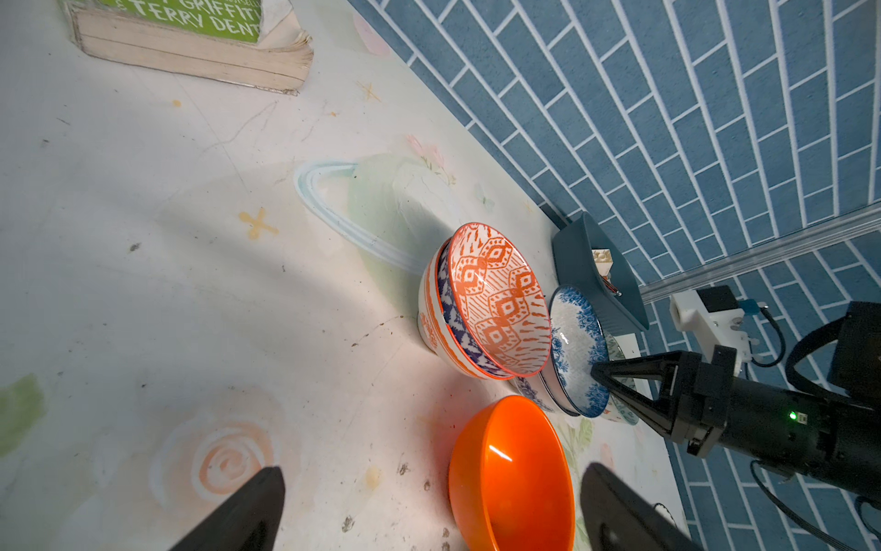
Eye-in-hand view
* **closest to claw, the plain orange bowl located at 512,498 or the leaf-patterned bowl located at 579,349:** The plain orange bowl.
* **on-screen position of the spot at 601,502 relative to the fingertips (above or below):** Below.
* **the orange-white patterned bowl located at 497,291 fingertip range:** 8.2 inches.
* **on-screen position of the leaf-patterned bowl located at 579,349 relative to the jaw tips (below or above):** Above.
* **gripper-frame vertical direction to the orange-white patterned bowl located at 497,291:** Down.
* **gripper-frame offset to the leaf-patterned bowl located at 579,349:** 6.3 inches right, 4.3 inches down and 8.1 inches forward.
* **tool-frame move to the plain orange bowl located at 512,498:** 2.6 inches right, 6.6 inches down and 3.7 inches forward.
